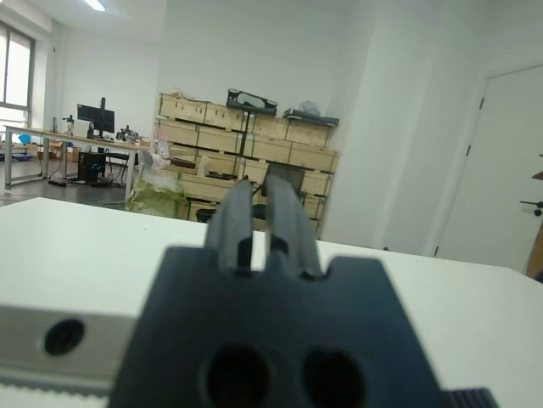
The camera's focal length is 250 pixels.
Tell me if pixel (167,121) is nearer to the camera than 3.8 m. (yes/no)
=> Yes.
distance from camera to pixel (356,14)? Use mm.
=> From the viewpoint of this photo, pixel (356,14) is 2605 mm away.
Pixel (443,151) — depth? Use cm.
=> Looking through the camera, pixel (443,151) is about 234.8 cm away.
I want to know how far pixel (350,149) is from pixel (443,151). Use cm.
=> From pixel (350,149) to pixel (443,151) it is 84.8 cm.
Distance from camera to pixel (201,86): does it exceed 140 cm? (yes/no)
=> Yes.
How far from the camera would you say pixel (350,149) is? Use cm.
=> Along the camera's viewing axis, pixel (350,149) is 243.1 cm out.
